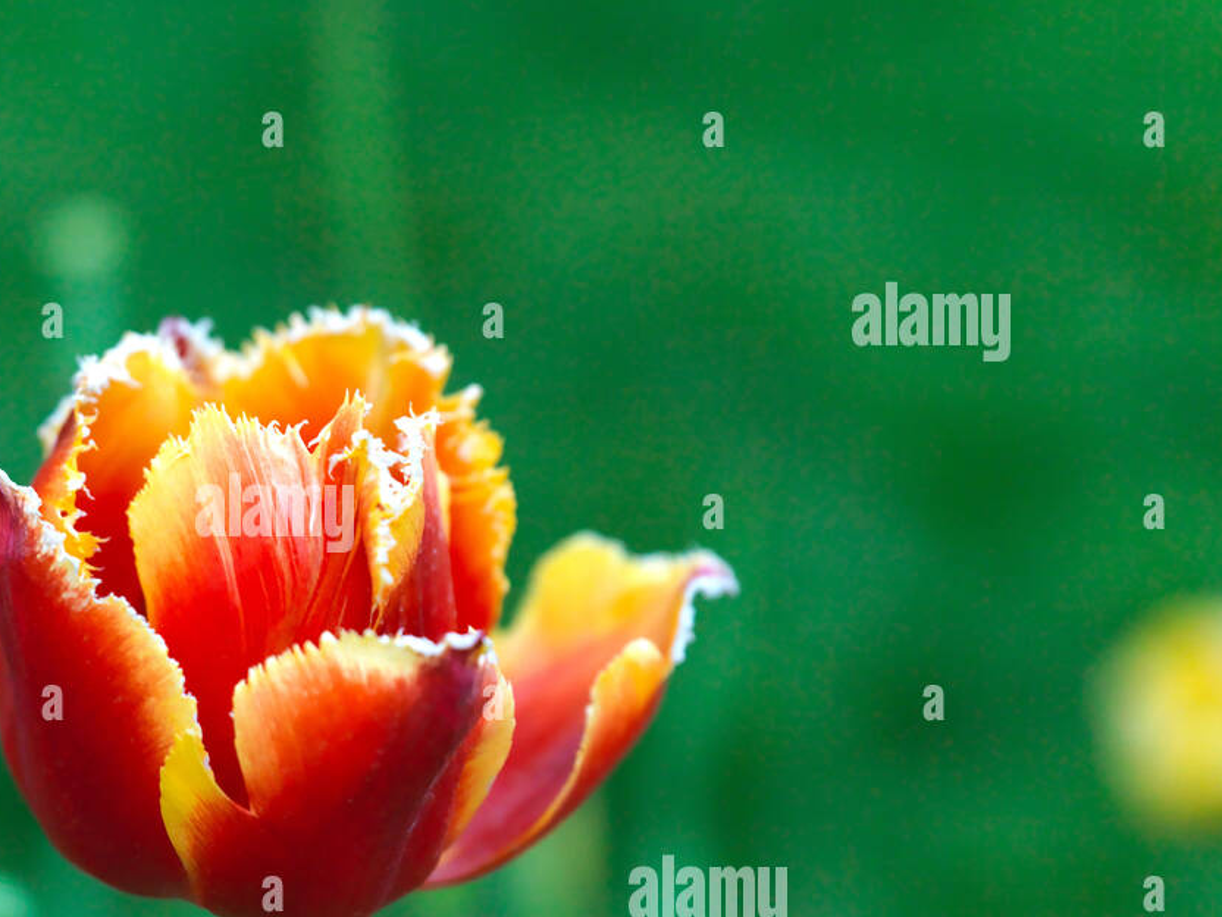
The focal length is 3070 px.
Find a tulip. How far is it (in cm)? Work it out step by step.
Position in the image: (298, 645)
Opposite edges: (84, 362), (473, 875)
Size in pixels = sqrt((473 - 84)**2 + (875 - 362)**2) = 644 px
Real size ~ 7.7 cm
Depth = focal length * real size / size in pixels = 3070 * 7.7 / 644 = 36.7 cm
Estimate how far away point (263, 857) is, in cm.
35.3
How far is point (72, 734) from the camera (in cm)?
35.9
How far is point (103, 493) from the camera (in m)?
0.386
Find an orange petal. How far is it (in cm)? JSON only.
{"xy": [75, 691], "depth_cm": 35.7}
